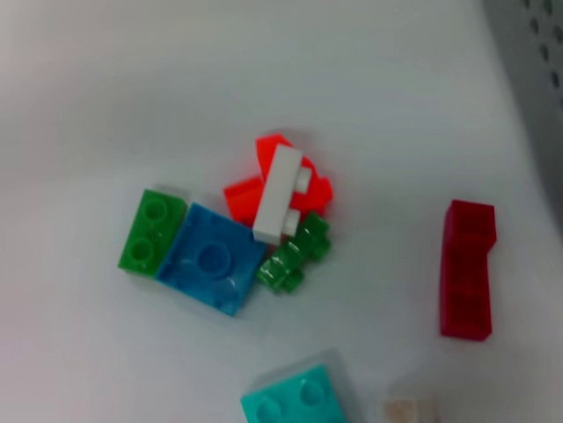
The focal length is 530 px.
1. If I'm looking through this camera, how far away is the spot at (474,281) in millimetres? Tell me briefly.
About 189 millimetres.
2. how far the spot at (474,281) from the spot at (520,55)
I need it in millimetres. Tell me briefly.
Close to 81 millimetres.
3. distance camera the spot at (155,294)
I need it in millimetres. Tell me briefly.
That's 196 millimetres.
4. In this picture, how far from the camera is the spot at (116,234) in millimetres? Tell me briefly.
Somewhere near 202 millimetres.
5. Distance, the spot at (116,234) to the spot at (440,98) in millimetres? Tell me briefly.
Estimated: 139 millimetres.
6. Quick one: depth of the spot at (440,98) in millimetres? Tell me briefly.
Depth: 217 millimetres.
